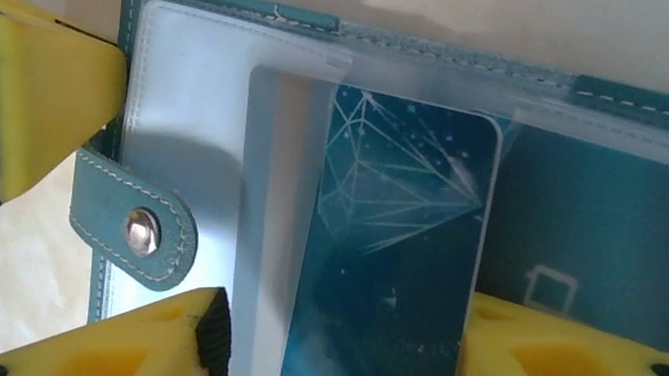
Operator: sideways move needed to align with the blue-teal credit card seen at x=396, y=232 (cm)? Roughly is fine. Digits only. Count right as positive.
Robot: +1
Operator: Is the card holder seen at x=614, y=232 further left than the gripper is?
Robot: No
